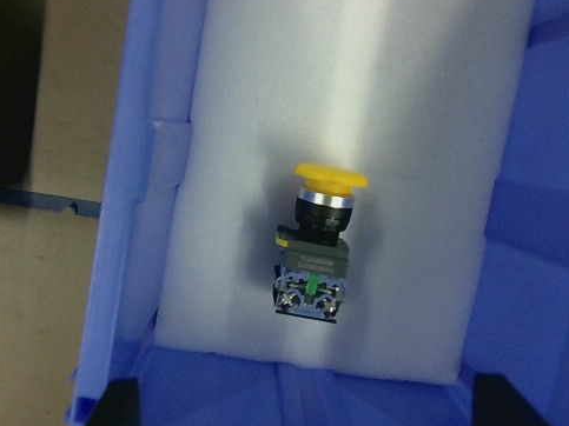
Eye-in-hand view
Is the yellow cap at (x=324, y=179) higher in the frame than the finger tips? Yes.
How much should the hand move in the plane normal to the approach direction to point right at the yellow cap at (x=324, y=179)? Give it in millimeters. Right: 17 millimeters, then up: 53 millimeters.
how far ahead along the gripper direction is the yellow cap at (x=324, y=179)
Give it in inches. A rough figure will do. 5 inches.
